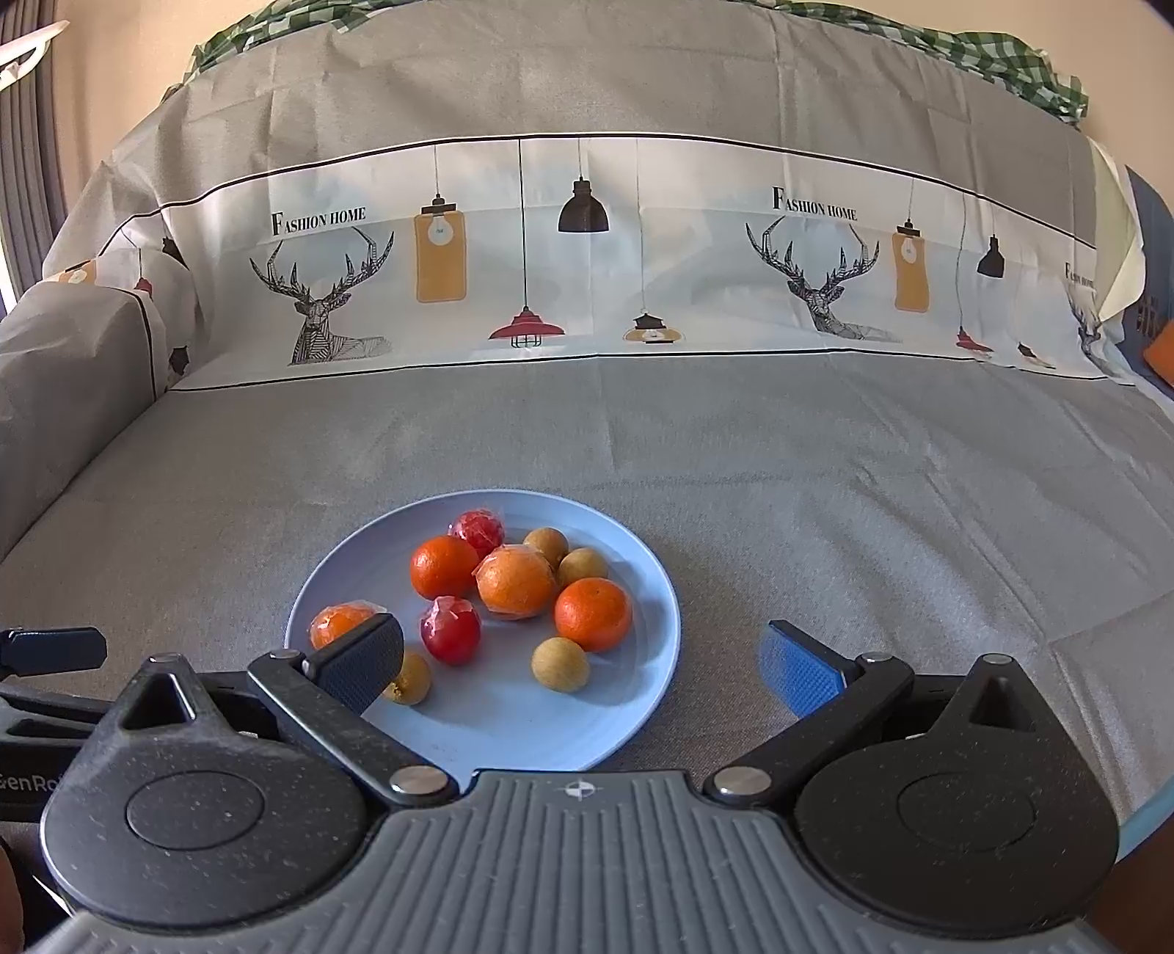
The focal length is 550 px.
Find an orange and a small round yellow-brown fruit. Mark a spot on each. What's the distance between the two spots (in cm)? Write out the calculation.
Orange: at (593, 610), depth ≈ 25.7 cm
Small round yellow-brown fruit: at (560, 664), depth ≈ 24.4 cm
Difference in the image plane ≈ 2.7 cm
Depth difference = 25.7 - 24.4 = 1.3 cm
Total distance = √(difference in the image plane² + depth difference²) = √(2.7² + 1.3²) = 3.0 cm
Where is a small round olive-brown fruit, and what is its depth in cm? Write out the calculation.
Location: (585, 561)
Opposite edges: (557, 571), (604, 560)
Size in pixels = √((604 - 557)² + (571 - 560)²) = 48 px
True size ≈ 2.6 cm
Distance from the camera = focal length × true size / size in pixels = 550 × 2.6 / 48 = 29.8 cm
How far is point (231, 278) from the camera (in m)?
0.558
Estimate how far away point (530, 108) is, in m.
0.523
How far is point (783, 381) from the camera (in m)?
0.503
